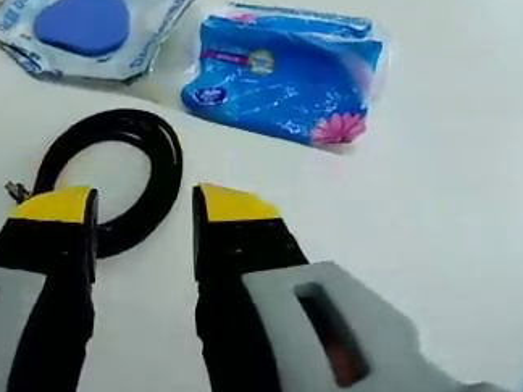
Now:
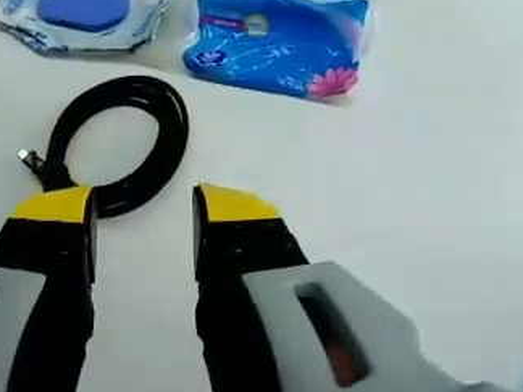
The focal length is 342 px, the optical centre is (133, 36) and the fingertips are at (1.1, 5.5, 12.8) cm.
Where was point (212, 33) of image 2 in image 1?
[213, 68]
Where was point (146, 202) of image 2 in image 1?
[137, 243]
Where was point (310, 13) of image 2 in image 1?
[319, 52]
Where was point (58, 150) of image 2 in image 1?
[47, 183]
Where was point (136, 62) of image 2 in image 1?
[131, 93]
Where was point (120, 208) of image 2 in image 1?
[110, 250]
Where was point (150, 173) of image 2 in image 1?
[142, 214]
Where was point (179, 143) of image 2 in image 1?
[173, 184]
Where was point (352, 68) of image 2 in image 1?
[360, 115]
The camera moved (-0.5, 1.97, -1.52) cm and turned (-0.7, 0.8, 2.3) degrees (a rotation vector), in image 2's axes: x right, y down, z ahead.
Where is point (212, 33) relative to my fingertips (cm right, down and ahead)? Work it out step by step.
In image 1: (213, 68)
Lens distortion: small
Corrected for the turn = (213, 68) rotated by (0.7, -0.8, -2.3) degrees = (209, 61)
Disparity in y = 61 - 33 = 28 px
Pixels from centre = 61 - 36 = 25 px
Depth = (focal length · move down - pixels from centre · move ahead) / disparity = (342 · 1.97 - 25 · (-1.52)) / 28 = (673.74 - (-38)) / 28 = 711.74 / 28 = 25.4 cm
Right of the camera ≈ 6.0 cm
Down from the camera ≈ -0.3 cm
Offset = (right, down, depth) - fingertips = (6.0, -0.3, 25.4) - (1.1, 5.5, 12.8) = (4.9, -5.8, 12.6) cm
Between the fingers? no
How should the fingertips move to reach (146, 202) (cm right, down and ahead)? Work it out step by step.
In image 1: (137, 243)
Lens distortion: too large to triangulate
Depth by eye ≈ 18.8 cm
Right of the camera ≈ 0.8 cm
Down from the camera ≈ 10.0 cm
Offset = (right, down, depth) - fingertips = (0.8, 10.0, 18.8) - (1.1, 5.5, 12.8) = (-0.3, 4.5, 6.0) cm
Between the fingers? no
